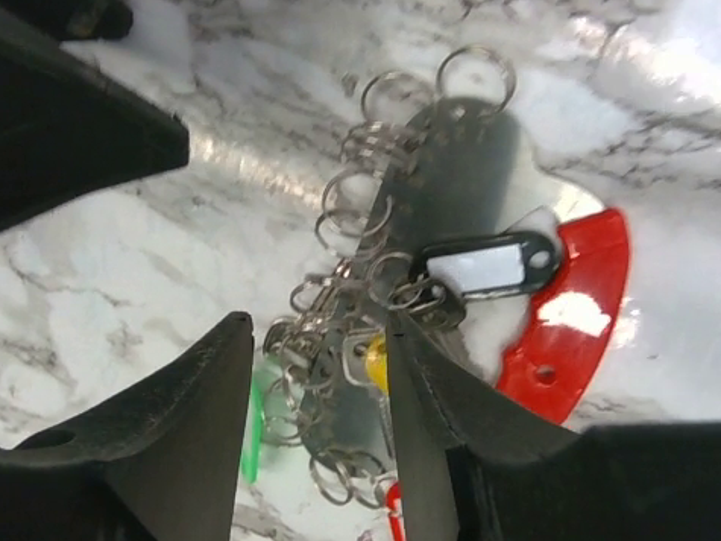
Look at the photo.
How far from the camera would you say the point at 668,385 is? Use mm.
The point at 668,385 sits about 203 mm away.
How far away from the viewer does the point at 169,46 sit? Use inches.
7.7 in or so.
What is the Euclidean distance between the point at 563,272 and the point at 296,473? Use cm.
I'd say 13.6 cm.
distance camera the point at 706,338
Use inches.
It's roughly 7.7 in from the lens.
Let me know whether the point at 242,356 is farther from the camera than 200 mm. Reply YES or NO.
NO
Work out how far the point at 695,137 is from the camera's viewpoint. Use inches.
Looks like 6.9 in.
